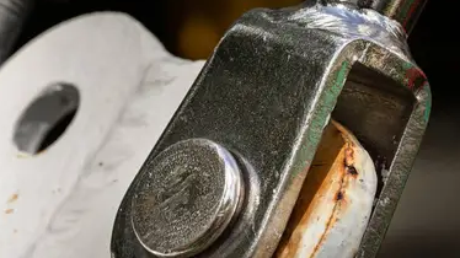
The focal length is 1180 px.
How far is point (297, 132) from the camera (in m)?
0.319
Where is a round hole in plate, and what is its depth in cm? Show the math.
Position in the image: (46, 118)
Edges: (20, 150), (74, 86)
Apparent size = sqrt((74 - 20)^2 + (150 - 86)^2) = 84 px
Physical size: about 3.0 cm
Depth = focal length * physical size / apparent size = 1180 * 3.0 / 84 = 42.1 cm
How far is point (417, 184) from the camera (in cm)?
48.3
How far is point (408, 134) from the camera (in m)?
0.324
